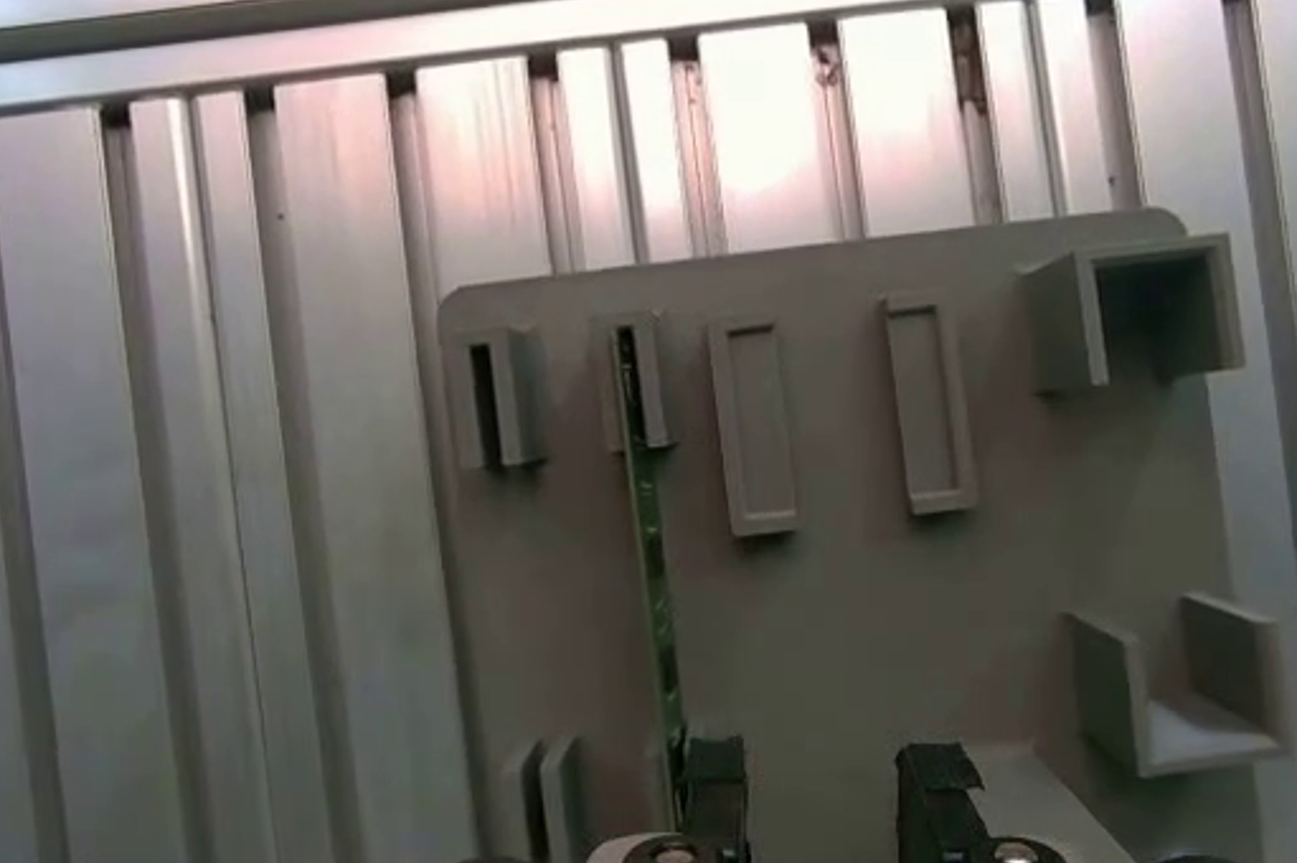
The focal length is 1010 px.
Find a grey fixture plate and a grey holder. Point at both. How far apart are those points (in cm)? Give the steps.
Grey fixture plate: pixel (897, 590), depth ≈ 27.2 cm
Grey holder: pixel (1224, 722), depth ≈ 24.9 cm
Offset across the image ≈ 8.4 cm
Depth offset = 27.2 - 24.9 = 2.3 cm
Straight-line distance = sqrt(offset across the image^2 + depth offset^2) = sqrt(8.4^2 + 2.3^2) = 8.7 cm
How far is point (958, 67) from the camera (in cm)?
28.9
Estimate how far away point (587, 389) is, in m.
0.272
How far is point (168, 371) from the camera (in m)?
0.277
